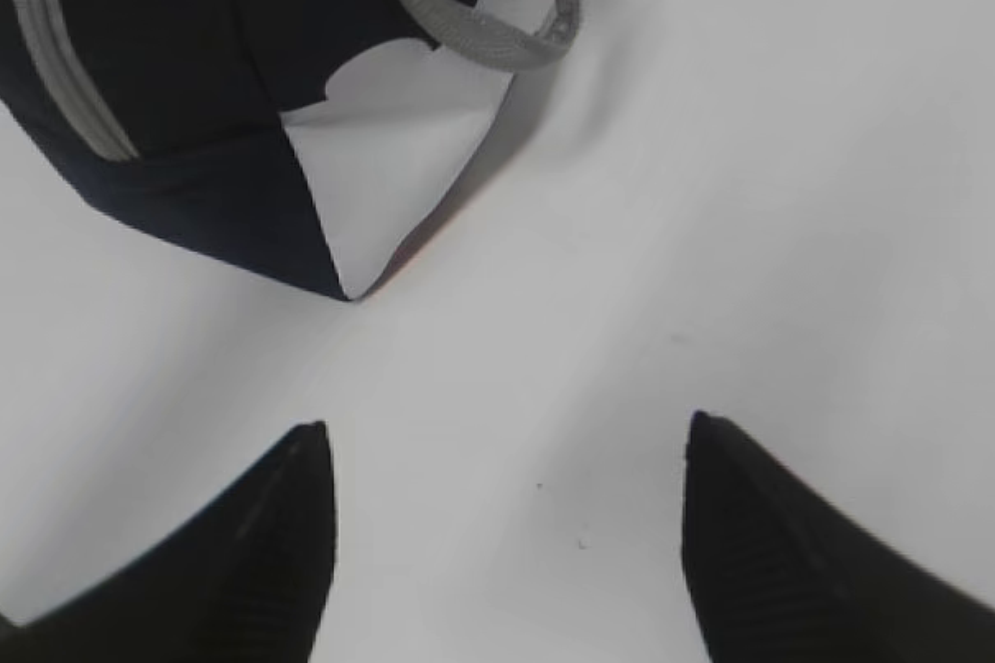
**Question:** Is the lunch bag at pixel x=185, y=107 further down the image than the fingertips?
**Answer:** no

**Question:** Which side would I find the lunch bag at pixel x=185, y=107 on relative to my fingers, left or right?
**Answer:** left

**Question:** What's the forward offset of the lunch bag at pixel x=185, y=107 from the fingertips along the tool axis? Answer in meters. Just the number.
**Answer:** 0.162

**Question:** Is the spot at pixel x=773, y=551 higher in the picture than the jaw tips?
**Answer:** no

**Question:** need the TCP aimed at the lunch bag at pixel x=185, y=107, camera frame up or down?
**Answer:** up

